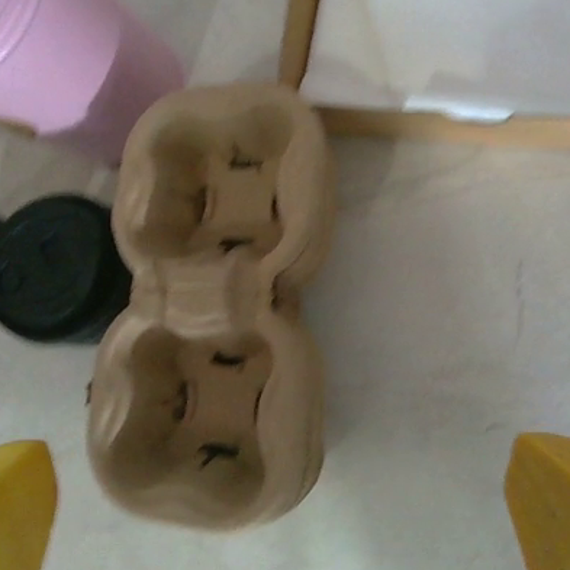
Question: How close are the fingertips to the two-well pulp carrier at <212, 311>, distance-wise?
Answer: 178 mm

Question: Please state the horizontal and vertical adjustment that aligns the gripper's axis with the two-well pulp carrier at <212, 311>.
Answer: Left by 29 mm, down by 70 mm

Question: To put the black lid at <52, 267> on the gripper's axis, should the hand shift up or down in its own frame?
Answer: Down

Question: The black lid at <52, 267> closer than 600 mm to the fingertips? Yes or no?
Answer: Yes

